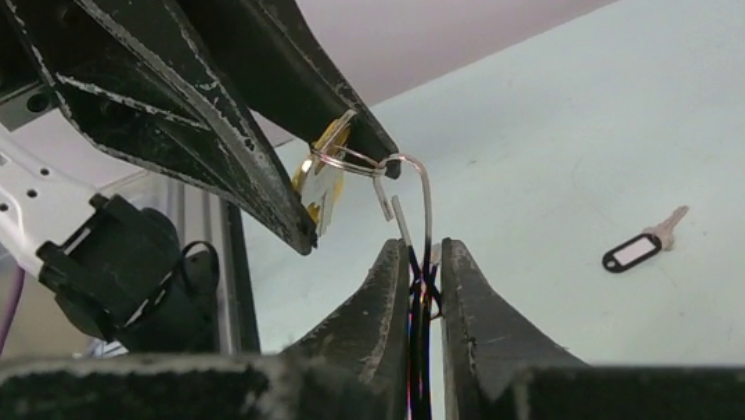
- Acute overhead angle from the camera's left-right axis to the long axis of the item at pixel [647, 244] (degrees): 20°
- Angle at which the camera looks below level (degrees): 40°
